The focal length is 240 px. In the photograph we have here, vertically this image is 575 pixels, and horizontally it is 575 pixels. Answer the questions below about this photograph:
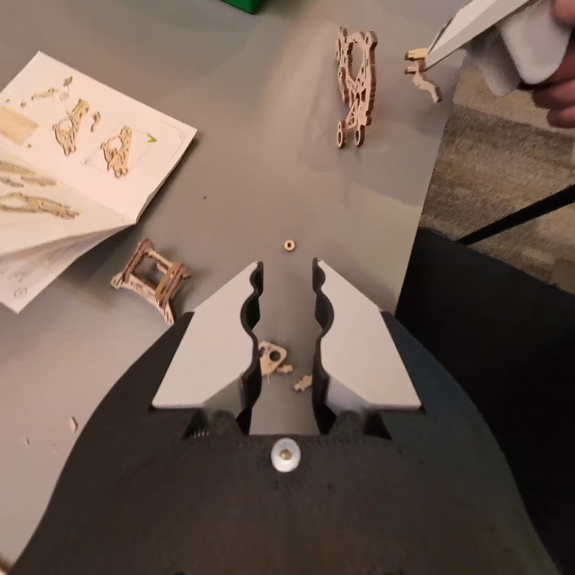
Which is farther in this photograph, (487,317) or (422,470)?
(487,317)

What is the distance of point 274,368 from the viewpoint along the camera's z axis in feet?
0.557

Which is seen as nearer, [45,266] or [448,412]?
[448,412]

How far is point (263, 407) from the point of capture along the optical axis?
169 millimetres

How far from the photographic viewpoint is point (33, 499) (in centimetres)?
16.1

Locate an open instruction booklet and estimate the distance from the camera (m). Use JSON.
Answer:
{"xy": [78, 155], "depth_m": 0.190}

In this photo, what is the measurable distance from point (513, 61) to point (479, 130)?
1.124 m

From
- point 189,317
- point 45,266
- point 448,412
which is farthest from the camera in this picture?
point 45,266

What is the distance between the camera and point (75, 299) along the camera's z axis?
180mm

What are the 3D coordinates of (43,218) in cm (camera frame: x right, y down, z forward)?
(-15.2, -4.3, 15.1)

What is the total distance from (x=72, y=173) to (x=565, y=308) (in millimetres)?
442

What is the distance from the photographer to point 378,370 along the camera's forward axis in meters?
0.071

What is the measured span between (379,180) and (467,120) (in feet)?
3.789

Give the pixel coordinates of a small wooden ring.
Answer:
(290, 245)

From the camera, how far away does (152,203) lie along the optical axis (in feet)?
0.626

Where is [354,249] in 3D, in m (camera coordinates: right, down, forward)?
(0.051, -0.029, 0.185)

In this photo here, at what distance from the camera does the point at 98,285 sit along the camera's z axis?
181mm

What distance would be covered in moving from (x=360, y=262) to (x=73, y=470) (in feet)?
0.578

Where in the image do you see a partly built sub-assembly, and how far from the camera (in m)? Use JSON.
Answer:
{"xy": [149, 277], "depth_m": 0.182}

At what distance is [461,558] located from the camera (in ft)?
0.122

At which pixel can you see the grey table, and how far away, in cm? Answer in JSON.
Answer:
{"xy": [249, 124], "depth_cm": 20.0}
